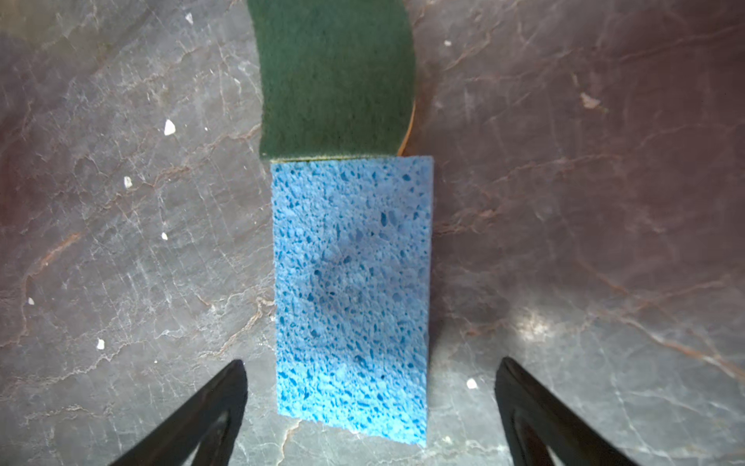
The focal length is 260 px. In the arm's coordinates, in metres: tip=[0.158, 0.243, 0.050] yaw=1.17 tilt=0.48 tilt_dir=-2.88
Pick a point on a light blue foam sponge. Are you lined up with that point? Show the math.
Light blue foam sponge: pixel (353, 209)
Where the gripper would land: (380, 340)
Error right in the picture ≈ -0.014 m
Error up in the picture ≈ 0.055 m
Picture right, in the arm's axes = (cos(yaw), sin(yaw)) = (cos(1.17), sin(1.17)) = (0.390, 0.921)
Picture up, in the arm's axes = (-sin(yaw), cos(yaw)) = (-0.921, 0.390)
Move = error right * picture right + error up * picture up = -0.014 * (0.390, 0.921) + 0.055 * (-0.921, 0.390) = (-0.056, 0.009) m
New position = tip + move = (0.158, 0.243) + (-0.056, 0.009) = (0.102, 0.252) m
Length of the move = sqrt((-0.056)^2 + 0.009^2) = 0.057 m
Lined up (within 0.02 m)? 0.057 >= 0.02, so no
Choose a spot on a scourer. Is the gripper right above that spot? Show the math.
Scourer: pixel (335, 47)
Where the gripper would land: (380, 340)
Error right in the picture ≈ -0.018 m
Error up in the picture ≈ 0.116 m
Picture right, in the arm's axes = (cos(yaw), sin(yaw)) = (cos(1.17), sin(1.17)) = (0.390, 0.921)
Picture up, in the arm's axes = (-sin(yaw), cos(yaw)) = (-0.921, 0.390)
Move = error right * picture right + error up * picture up = -0.018 * (0.390, 0.921) + 0.116 * (-0.921, 0.390) = (-0.114, 0.029) m
New position = tip + move = (0.158, 0.243) + (-0.114, 0.029) = (0.044, 0.272) m
Length of the move = sqrt((-0.114)^2 + 0.029^2) = 0.118 m
Lined up (within 0.02 m)? 0.118 >= 0.02, so no
